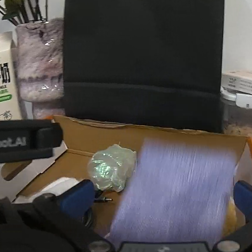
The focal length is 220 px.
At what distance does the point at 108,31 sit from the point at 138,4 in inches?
2.34

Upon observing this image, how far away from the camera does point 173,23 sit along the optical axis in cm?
26.0

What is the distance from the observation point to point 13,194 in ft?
0.902

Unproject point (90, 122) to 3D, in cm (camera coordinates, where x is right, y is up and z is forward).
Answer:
(-5.8, 0.5, 35.4)

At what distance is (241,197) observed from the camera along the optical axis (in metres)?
0.108

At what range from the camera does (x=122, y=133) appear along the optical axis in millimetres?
336

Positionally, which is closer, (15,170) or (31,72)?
(15,170)

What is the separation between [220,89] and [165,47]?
0.092 metres

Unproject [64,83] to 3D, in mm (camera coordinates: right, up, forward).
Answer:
(-109, 73, 366)

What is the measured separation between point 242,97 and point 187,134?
9.1 cm

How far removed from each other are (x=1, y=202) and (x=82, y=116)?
0.970 feet

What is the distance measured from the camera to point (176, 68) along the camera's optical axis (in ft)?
0.923

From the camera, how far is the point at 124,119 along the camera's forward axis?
34.1 cm

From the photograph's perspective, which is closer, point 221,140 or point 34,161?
point 221,140

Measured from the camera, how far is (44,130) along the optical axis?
111 mm

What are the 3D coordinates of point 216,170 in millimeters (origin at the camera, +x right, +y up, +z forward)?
(72, -36, 163)

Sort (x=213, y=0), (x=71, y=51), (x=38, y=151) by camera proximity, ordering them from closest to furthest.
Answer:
(x=38, y=151) < (x=213, y=0) < (x=71, y=51)

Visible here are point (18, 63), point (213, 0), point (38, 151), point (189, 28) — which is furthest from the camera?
point (18, 63)

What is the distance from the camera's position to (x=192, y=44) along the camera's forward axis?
259mm

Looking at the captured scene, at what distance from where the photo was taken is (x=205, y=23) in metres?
0.240

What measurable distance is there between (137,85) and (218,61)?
119mm

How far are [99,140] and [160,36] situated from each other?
18.8 centimetres

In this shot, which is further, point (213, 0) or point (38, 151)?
point (213, 0)
